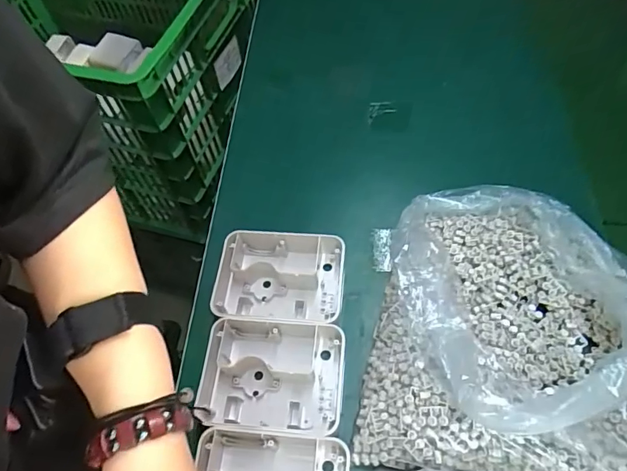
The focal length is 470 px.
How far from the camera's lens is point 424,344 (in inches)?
16.13

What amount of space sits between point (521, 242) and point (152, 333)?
0.370m

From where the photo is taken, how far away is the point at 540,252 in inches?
18.46

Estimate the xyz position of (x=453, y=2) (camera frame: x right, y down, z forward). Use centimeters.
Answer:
(31.1, -51.7, 104.0)

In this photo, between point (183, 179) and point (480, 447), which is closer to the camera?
point (480, 447)

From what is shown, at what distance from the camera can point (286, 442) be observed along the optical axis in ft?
1.385

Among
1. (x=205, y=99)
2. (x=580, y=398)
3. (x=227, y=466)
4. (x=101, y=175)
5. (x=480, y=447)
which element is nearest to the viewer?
(x=101, y=175)

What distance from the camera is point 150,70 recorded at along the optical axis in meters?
0.599

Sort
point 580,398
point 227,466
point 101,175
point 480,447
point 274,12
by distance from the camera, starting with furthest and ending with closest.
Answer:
point 274,12, point 227,466, point 480,447, point 580,398, point 101,175

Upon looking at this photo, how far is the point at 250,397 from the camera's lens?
1.450ft

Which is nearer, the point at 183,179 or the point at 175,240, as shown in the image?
the point at 183,179

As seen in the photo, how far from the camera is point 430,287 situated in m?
0.406

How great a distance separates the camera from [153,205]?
88.4 centimetres

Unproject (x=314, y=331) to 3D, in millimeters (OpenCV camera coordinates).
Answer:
(1, 95, 462)

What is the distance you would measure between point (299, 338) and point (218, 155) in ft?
1.568

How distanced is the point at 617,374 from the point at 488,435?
101 mm

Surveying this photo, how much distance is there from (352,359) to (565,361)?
19.2 centimetres

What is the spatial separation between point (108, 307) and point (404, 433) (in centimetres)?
26.0

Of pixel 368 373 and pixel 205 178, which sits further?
pixel 205 178

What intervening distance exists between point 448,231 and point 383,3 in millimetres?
599

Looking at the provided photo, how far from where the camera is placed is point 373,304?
48.3 cm

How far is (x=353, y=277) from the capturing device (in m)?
0.510

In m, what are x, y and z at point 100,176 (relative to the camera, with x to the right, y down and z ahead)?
(-0.130, -0.036, 0.287)
